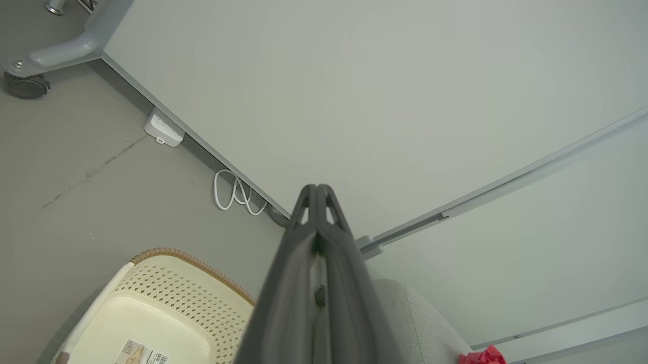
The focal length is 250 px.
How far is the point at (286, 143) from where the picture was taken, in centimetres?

approximately 69.4 centimetres

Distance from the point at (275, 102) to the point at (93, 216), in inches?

approximately 17.5 inches

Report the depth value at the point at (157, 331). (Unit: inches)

approximately 17.2 inches

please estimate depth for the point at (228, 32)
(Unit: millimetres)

approximately 539 millimetres

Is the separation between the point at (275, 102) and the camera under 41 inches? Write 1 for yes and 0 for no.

1

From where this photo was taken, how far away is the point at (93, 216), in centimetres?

approximately 45.7 centimetres

